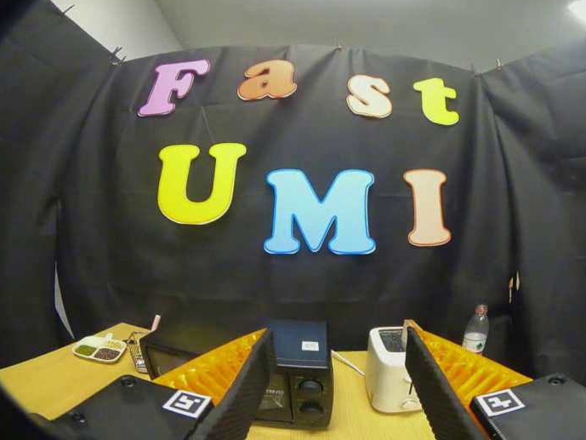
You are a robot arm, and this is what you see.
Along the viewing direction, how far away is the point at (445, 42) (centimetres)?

roughly 166.9 centimetres

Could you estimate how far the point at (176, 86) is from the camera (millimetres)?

roughly 1048 millimetres

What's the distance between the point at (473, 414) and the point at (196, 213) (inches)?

roughly 37.3 inches

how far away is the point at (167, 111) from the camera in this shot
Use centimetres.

roughly 101.4 centimetres

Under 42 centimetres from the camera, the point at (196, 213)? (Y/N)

N

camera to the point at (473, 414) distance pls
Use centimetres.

roughly 5.2 centimetres

